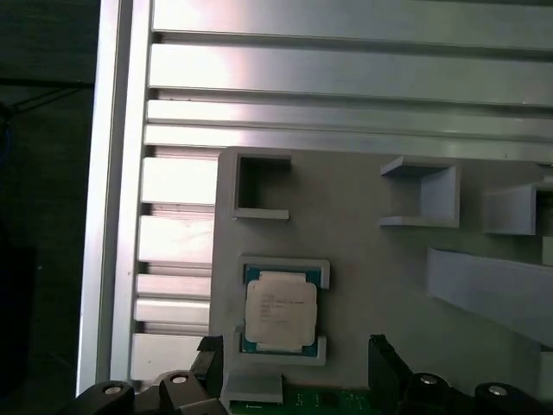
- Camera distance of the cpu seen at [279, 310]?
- 0.210m
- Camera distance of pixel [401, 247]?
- 0.226m
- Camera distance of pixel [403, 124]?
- 0.236m
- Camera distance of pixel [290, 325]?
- 0.210m
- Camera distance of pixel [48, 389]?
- 1.052m
